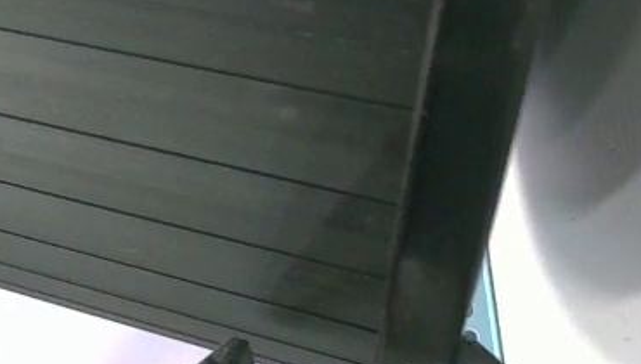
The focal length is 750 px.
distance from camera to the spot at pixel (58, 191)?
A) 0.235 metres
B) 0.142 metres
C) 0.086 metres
B)
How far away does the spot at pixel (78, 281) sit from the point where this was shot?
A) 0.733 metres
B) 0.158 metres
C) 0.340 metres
B)
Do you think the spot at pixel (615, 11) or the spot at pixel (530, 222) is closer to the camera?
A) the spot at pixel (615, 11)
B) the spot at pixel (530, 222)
A)
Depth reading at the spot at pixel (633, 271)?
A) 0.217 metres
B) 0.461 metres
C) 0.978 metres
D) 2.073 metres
A)
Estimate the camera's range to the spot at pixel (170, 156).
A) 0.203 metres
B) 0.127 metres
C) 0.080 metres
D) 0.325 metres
B)
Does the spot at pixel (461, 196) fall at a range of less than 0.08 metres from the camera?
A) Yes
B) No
B)
